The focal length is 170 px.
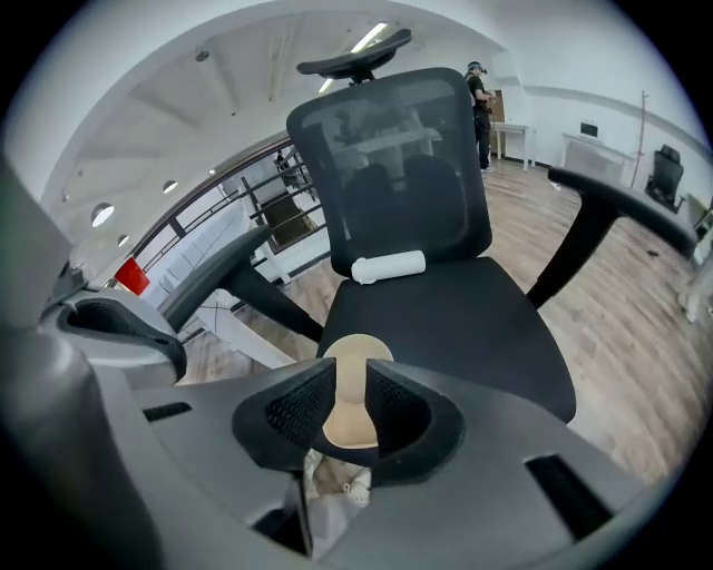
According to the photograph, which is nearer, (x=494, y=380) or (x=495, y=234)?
(x=494, y=380)

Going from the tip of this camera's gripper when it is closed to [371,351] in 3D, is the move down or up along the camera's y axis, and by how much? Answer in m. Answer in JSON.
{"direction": "down", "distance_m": 0.076}

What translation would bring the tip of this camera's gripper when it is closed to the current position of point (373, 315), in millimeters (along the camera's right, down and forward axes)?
(61, 36, 301)

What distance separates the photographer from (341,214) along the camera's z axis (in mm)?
454

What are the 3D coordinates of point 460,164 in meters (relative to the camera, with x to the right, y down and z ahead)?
(0.277, -0.295, 0.335)

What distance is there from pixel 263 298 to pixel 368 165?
0.407 metres

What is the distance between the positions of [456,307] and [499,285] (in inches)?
5.18

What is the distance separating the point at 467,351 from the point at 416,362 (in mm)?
101

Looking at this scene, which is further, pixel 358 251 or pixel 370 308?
pixel 358 251

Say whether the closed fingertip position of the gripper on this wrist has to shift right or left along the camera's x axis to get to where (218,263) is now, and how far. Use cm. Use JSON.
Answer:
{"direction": "left", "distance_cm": 16.9}

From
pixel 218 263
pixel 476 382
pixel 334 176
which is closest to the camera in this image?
pixel 218 263

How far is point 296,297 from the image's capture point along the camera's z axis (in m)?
1.255

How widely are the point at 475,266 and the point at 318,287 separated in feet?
3.465

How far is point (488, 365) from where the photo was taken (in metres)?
0.231

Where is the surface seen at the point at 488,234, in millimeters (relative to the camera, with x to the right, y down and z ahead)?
(384, -128, 389)

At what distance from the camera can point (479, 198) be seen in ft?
1.155

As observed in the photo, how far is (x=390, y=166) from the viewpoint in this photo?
1.254 feet

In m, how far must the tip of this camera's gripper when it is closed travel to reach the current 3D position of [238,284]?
0.214

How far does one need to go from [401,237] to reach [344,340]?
318 millimetres

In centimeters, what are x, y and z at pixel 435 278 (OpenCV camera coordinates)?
(22.6, -0.2, 43.1)

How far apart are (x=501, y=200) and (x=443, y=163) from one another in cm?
174.7

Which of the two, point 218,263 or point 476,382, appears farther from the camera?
point 476,382

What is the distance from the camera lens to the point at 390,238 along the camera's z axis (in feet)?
1.519

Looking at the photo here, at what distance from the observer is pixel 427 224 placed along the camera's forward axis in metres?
0.423

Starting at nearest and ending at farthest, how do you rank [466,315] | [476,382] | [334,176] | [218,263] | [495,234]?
[218,263]
[476,382]
[466,315]
[334,176]
[495,234]

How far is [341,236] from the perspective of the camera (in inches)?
18.92

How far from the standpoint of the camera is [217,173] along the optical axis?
0.879 m
